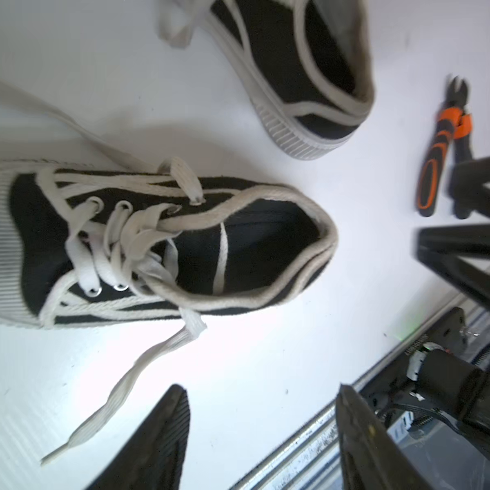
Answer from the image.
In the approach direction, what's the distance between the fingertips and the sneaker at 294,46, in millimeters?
120
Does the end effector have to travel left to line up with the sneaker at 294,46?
No.
